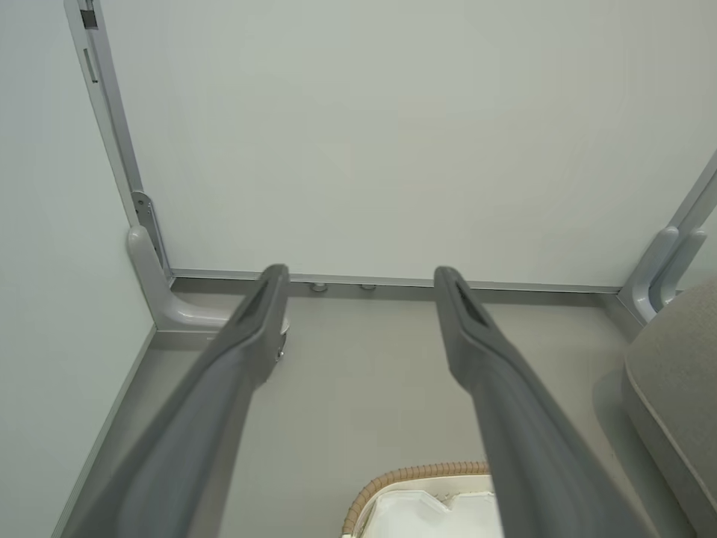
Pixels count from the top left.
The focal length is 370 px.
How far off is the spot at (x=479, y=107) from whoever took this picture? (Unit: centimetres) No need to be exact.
approximately 53 centimetres

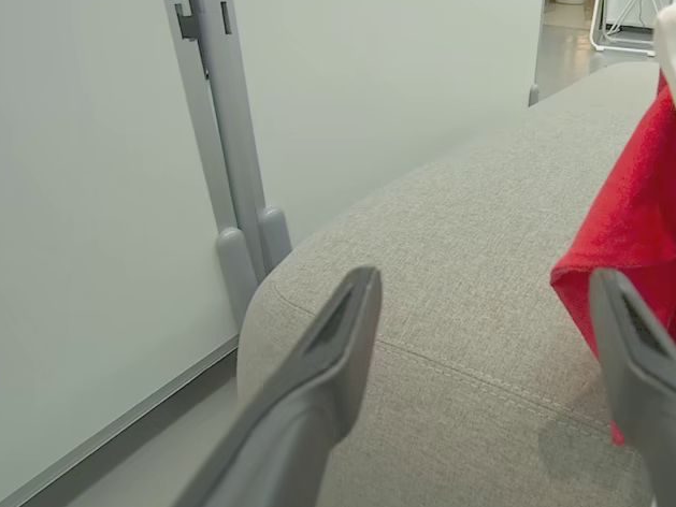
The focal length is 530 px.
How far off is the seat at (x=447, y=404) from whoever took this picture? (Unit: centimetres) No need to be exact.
approximately 33 centimetres

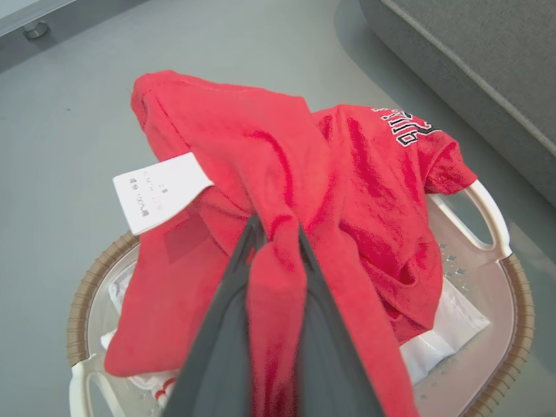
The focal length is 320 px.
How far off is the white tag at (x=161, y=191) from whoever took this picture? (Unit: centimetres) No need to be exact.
approximately 12 centimetres

